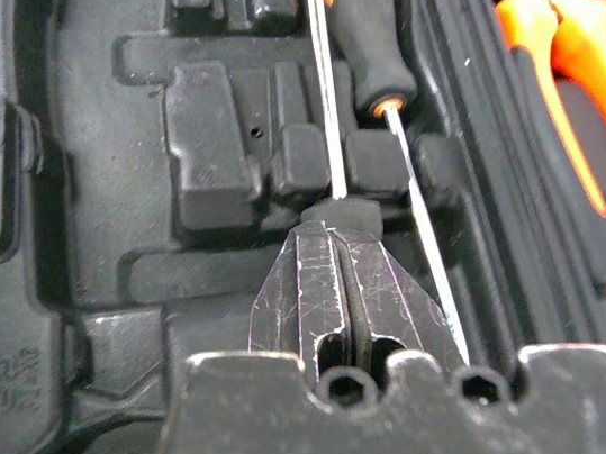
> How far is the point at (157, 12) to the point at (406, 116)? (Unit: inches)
3.5 in.
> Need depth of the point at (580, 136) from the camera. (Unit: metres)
0.144 m.
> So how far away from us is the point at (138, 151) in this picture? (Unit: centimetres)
13.1 cm.
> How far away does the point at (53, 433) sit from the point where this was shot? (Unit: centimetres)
9.2 cm.
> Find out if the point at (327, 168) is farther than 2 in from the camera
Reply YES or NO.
YES.
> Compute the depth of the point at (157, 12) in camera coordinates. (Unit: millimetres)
148 mm.
